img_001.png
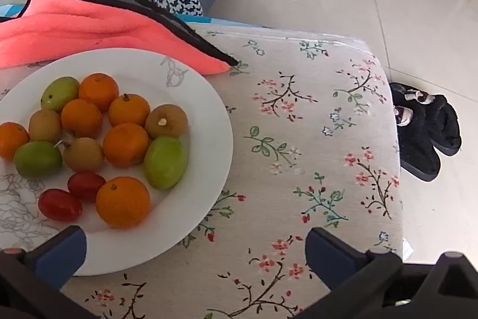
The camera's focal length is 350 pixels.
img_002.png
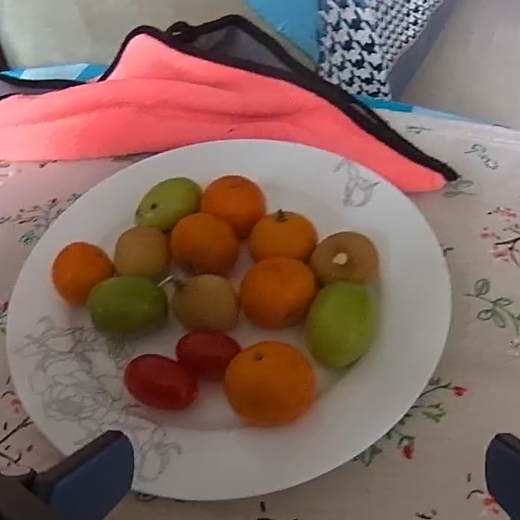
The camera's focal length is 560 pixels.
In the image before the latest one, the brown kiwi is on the left.
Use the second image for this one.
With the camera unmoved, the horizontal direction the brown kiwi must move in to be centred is left.
